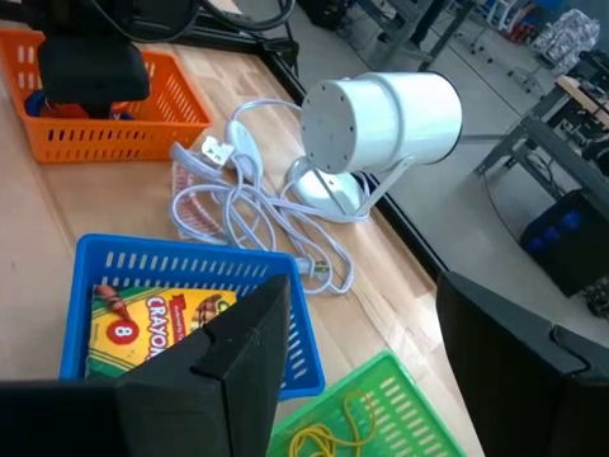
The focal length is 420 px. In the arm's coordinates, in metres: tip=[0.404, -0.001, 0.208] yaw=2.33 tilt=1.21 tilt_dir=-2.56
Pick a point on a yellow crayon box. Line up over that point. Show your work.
Yellow crayon box: pixel (142, 316)
Going straight down, the gripper lands: below the picture
Gap right in the picture ≈ -0.063 m
Gap up in the picture ≈ 0.085 m
Picture right, in the arm's axes = (cos(yaw), sin(yaw)) = (cos(2.33), sin(2.33)) = (-0.688, 0.725)
Picture up, in the arm's axes = (-sin(yaw), cos(yaw)) = (-0.725, -0.688)
Move = gap right × picture right + gap up × picture up = -0.063 × (-0.688, 0.725) + 0.085 × (-0.725, -0.688) = (-0.018, -0.104) m
New position = tip + move = (0.404, -0.001) + (-0.018, -0.104) = (0.386, -0.105) m
Length of the move = √((-0.018)² + (-0.104)²) = 0.106 m
Lined up to begin with (within 0.02 m)? 0.106 ≥ 0.02, so no
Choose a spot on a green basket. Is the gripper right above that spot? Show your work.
Green basket: pixel (410, 429)
Going straight down, the gripper lands: below the picture
Gap right in the picture ≈ 0.148 m
Gap up in the picture ≈ 0.056 m
Picture right, in the arm's axes = (cos(yaw), sin(yaw)) = (cos(2.33), sin(2.33)) = (-0.688, 0.725)
Picture up, in the arm's axes = (-sin(yaw), cos(yaw)) = (-0.725, -0.688)
Move = gap right × picture right + gap up × picture up = 0.148 × (-0.688, 0.725) + 0.056 × (-0.725, -0.688) = (-0.142, 0.069) m
New position = tip + move = (0.404, -0.001) + (-0.142, 0.069) = (0.262, 0.068) m
Length of the move = √((-0.142)² + 0.069²) = 0.158 m
Lined up (within 0.02 m)? 0.158 ≥ 0.02, so no
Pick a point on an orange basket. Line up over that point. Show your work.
Orange basket: pixel (58, 147)
Going straight down, the gripper lands: below the picture
Gap right in the picture ≈ -0.171 m
Gap up in the picture ≈ 0.215 m
Picture right, in the arm's axes = (cos(yaw), sin(yaw)) = (cos(2.33), sin(2.33)) = (-0.688, 0.725)
Picture up, in the arm's axes = (-sin(yaw), cos(yaw)) = (-0.725, -0.688)
Move = gap right × picture right + gap up × picture up = -0.171 × (-0.688, 0.725) + 0.215 × (-0.725, -0.688) = (-0.038, -0.272) m
New position = tip + move = (0.404, -0.001) + (-0.038, -0.272) = (0.366, -0.273) m
Length of the move = √((-0.038)² + (-0.272)²) = 0.275 m
Lined up to begin with (within 0.02 m)? 0.275 ≥ 0.02, so no
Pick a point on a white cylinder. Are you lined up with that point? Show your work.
White cylinder: pixel (382, 118)
Going straight down, the gripper lands: below the picture
Gap right in the picture ≈ 0.075 m
Gap up in the picture ≈ 0.285 m
Picture right, in the arm's axes = (cos(yaw), sin(yaw)) = (cos(2.33), sin(2.33)) = (-0.688, 0.725)
Picture up, in the arm's axes = (-sin(yaw), cos(yaw)) = (-0.725, -0.688)
Move = gap right × picture right + gap up × picture up = 0.075 × (-0.688, 0.725) + 0.285 × (-0.725, -0.688) = (-0.258, -0.142) m
New position = tip + move = (0.404, -0.001) + (-0.258, -0.142) = (0.146, -0.143) m
Length of the move = √((-0.258)² + (-0.142)²) = 0.294 m
Lined up (within 0.02 m)? 0.294 ≥ 0.02, so no
